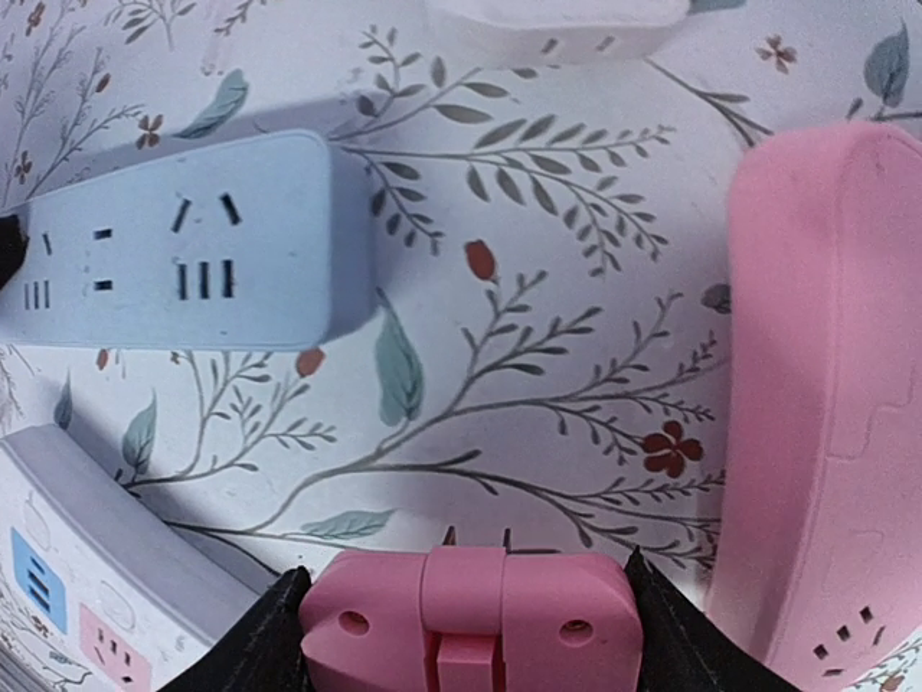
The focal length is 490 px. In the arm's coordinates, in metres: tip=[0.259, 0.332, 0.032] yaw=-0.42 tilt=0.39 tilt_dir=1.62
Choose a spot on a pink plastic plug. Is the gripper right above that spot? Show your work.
Pink plastic plug: pixel (468, 627)
Where the gripper would land: (469, 594)
Gap right in the picture ≈ 0.002 m
Gap up in the picture ≈ 0.004 m
Picture right, in the arm's axes = (cos(yaw), sin(yaw)) = (cos(-0.42), sin(-0.42)) = (0.913, -0.408)
Picture up, in the arm's axes = (-sin(yaw), cos(yaw)) = (0.408, 0.913)
Move = gap right × picture right + gap up × picture up = 0.002 × (0.913, -0.408) + 0.004 × (0.408, 0.913) = (0.003, 0.003) m
Goal = tip + move = (0.259, 0.332) + (0.003, 0.003) = (0.262, 0.335) m
Distance to move = √(0.003² + 0.003²) = 0.004 m
Lined up (within 0.02 m)? 0.004 < 0.02, so yes
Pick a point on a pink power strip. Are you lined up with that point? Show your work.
Pink power strip: pixel (829, 404)
Where the gripper would land: (469, 594)
Gap right in the picture ≈ 0.057 m
Gap up in the picture ≈ 0.045 m
Picture right, in the arm's axes = (cos(yaw), sin(yaw)) = (cos(-0.42), sin(-0.42)) = (0.913, -0.408)
Picture up, in the arm's axes = (-sin(yaw), cos(yaw)) = (0.408, 0.913)
Move = gap right × picture right + gap up × picture up = 0.057 × (0.913, -0.408) + 0.045 × (0.408, 0.913) = (0.070, 0.018) m
Goal = tip + move = (0.259, 0.332) + (0.070, 0.018) = (0.329, 0.350) m
Distance to move = √(0.070² + 0.018²) = 0.072 m
Lined up (within 0.02 m)? 0.072 ≥ 0.02, so no
